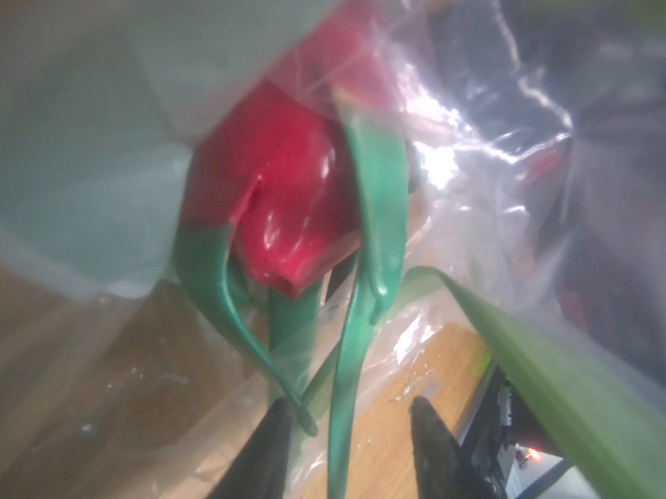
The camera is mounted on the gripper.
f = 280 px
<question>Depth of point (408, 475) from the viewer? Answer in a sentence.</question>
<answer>It's about 20.4 centimeters away.</answer>
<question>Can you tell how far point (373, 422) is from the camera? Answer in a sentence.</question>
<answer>It's roughly 18.9 centimeters from the lens.</answer>
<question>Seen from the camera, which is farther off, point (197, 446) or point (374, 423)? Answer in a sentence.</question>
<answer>Point (374, 423) sits farther back.</answer>
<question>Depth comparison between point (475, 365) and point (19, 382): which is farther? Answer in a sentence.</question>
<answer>Point (475, 365) is the farther one.</answer>
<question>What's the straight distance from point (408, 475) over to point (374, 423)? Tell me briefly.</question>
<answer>Estimated: 5.6 centimeters.</answer>
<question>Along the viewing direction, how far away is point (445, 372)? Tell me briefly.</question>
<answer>About 25.1 centimeters from the camera.</answer>
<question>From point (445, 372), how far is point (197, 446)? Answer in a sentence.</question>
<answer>It comes to 20.8 centimeters.</answer>
